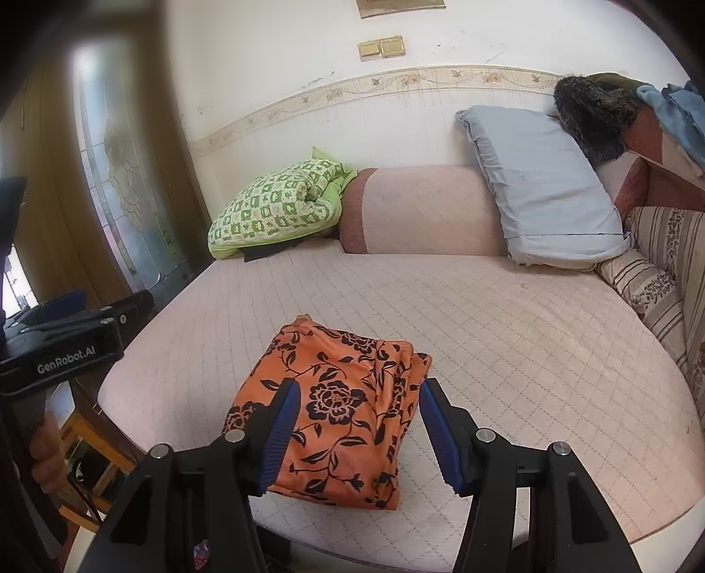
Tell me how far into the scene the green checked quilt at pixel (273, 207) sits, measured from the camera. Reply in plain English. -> The green checked quilt at pixel (273, 207) is at a depth of 0.725 meters.
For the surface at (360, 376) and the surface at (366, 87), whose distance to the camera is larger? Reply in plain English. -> Ranking the surface at (360, 376) and the surface at (366, 87) by depth, the farther comes out as the surface at (366, 87).
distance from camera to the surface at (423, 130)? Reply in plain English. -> In camera coordinates, the surface at (423, 130) has a depth of 0.820 meters.
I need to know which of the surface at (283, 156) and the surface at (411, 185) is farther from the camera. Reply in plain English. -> In this photo, of the surface at (283, 156) and the surface at (411, 185), the more distant one is the surface at (283, 156).
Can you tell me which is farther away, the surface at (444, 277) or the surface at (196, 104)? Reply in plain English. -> In this photo, of the surface at (444, 277) and the surface at (196, 104), the more distant one is the surface at (196, 104).
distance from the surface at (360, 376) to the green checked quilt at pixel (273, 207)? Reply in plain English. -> As the crow flies, the surface at (360, 376) to the green checked quilt at pixel (273, 207) is 0.588 meters.
